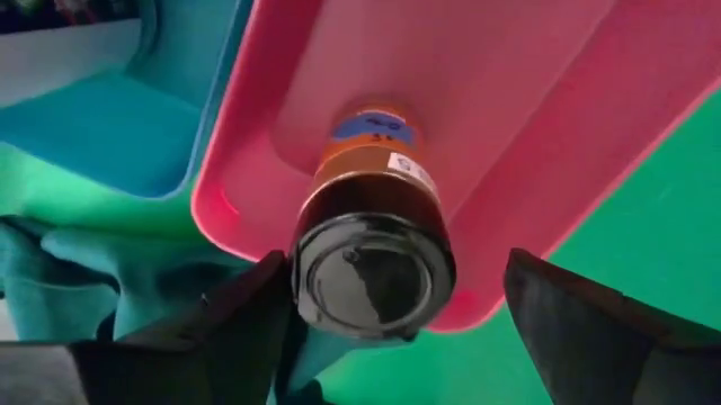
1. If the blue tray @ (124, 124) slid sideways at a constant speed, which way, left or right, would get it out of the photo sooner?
left
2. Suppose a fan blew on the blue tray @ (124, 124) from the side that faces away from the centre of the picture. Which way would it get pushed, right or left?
right
